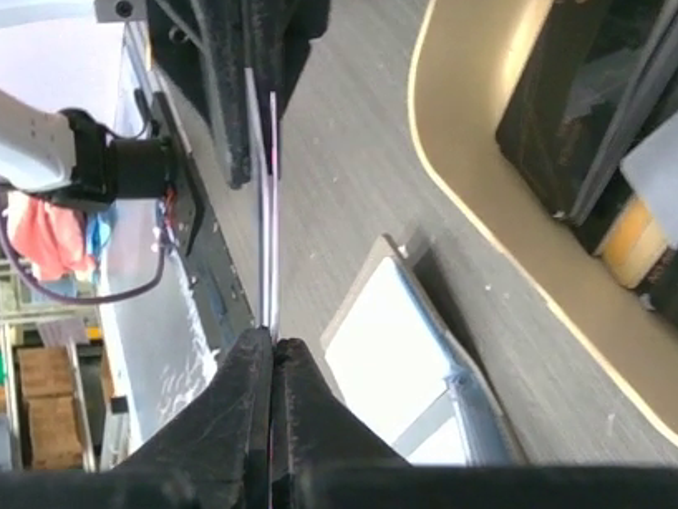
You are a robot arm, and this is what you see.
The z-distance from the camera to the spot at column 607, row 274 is 232 millimetres.
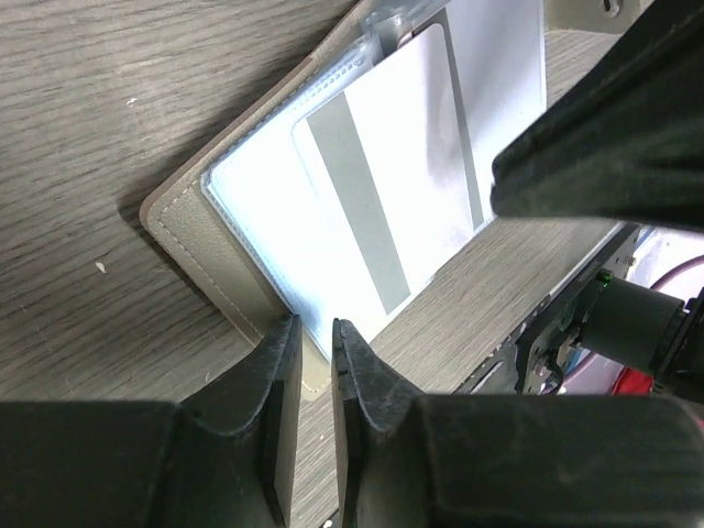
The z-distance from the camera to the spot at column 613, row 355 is 374 millimetres.
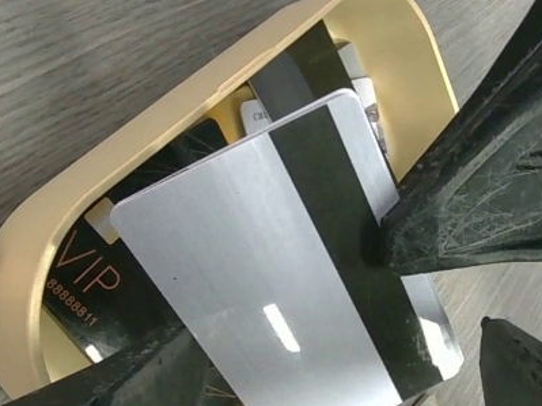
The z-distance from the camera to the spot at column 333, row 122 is 120 millimetres.
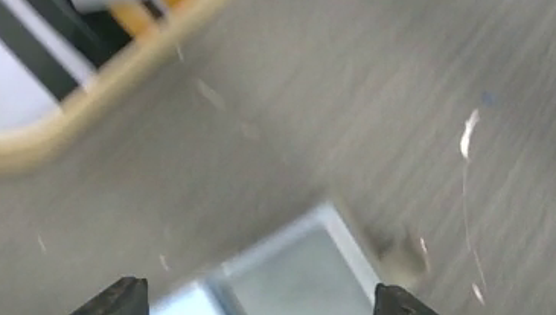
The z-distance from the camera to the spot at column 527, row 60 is 406 millimetres.
